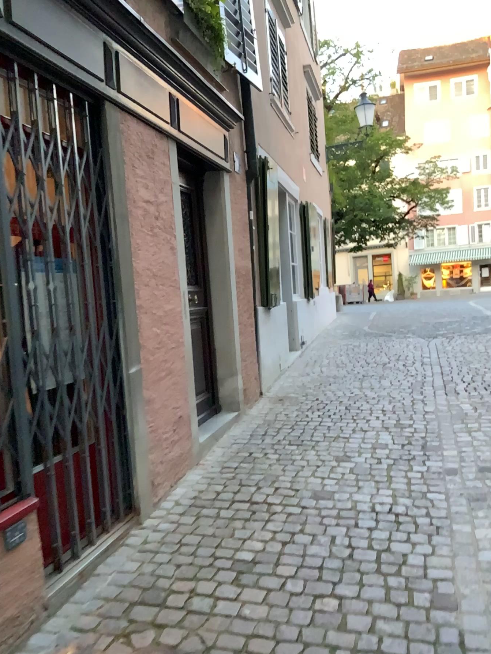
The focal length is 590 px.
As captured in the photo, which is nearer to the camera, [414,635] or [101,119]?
[414,635]

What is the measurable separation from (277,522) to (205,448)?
49.8 inches

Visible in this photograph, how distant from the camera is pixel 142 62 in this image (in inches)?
127

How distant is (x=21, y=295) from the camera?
2.29 metres

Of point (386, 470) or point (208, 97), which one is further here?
point (208, 97)

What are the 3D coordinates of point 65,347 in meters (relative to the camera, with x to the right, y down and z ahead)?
(-0.79, 0.09, 2.58)

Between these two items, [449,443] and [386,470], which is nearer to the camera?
[386,470]

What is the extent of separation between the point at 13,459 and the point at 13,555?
1.11 ft

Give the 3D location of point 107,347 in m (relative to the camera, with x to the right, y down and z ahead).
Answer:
(-0.69, 0.10, 2.92)

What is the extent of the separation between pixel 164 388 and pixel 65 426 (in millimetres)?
977

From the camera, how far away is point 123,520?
2.91 metres

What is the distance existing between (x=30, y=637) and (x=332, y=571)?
1.18m

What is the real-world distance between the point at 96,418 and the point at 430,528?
1653 millimetres

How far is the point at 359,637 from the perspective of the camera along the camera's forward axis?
2.01 metres

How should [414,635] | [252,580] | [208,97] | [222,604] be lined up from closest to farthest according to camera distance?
[414,635]
[222,604]
[252,580]
[208,97]

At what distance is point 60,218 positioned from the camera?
2.58 meters

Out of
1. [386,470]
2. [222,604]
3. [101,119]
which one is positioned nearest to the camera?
[222,604]

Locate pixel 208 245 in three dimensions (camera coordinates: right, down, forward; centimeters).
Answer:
(-30, -66, 480)

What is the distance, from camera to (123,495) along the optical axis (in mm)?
3052

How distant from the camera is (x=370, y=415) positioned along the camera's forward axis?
185 inches

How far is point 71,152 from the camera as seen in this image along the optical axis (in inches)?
106

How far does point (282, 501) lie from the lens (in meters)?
3.16

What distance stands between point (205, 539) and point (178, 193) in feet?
7.57
